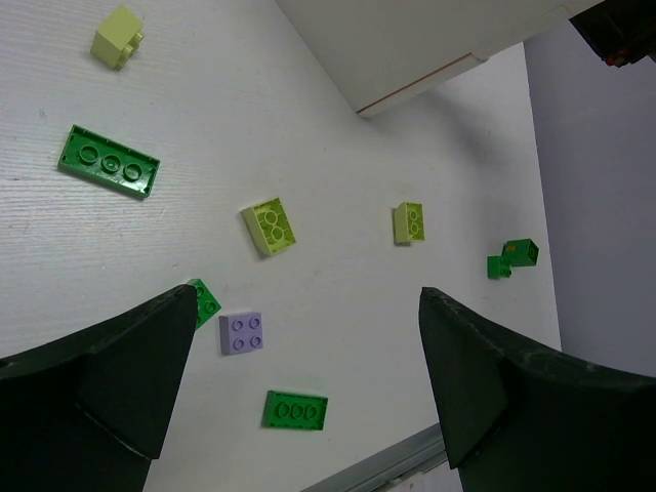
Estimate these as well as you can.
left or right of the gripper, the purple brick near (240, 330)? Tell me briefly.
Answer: From what I can see, left.
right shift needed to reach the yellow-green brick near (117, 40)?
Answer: No.
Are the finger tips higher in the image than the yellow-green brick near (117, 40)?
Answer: No.
